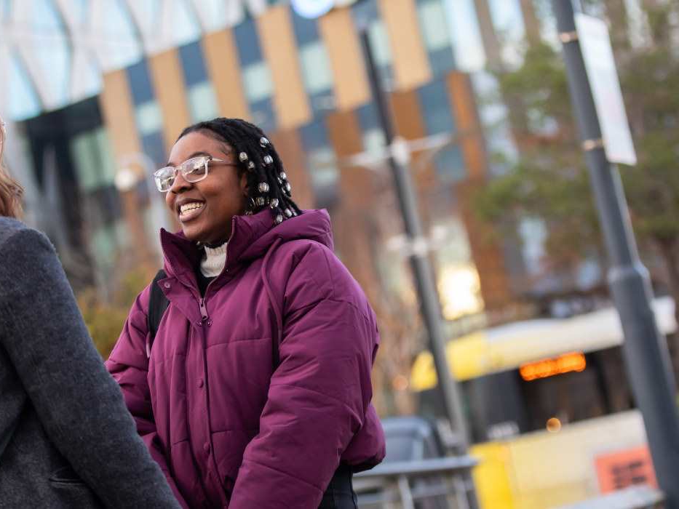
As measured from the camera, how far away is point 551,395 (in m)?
32.9

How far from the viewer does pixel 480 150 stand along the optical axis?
42.8 m

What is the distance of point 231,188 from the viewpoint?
3.27m

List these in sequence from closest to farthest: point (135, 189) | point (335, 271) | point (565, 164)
point (335, 271)
point (565, 164)
point (135, 189)

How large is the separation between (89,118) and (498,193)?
27315 mm

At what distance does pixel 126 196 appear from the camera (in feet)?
154

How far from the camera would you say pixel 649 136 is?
22.8 m

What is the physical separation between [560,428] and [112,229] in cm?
1957

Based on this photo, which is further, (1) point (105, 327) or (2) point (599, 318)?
(2) point (599, 318)

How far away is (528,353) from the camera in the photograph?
33422 mm

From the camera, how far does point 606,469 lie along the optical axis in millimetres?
13881

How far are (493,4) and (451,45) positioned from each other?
5.92 feet

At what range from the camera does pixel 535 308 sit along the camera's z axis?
41820 mm

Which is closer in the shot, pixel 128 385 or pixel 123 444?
pixel 123 444

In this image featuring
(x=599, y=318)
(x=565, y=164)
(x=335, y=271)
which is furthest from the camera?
(x=599, y=318)

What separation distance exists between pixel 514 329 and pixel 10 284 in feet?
106

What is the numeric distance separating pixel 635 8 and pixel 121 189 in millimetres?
25874

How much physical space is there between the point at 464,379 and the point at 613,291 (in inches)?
1010

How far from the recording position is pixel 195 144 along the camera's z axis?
3284 millimetres

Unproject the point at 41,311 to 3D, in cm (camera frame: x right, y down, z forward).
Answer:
(-53, 10, 261)

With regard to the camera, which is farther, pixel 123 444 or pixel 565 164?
pixel 565 164

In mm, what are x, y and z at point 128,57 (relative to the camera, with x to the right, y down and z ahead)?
(-7401, -6928, 51443)

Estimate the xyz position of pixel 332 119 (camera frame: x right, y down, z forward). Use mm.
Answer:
(-224, -4140, 45097)
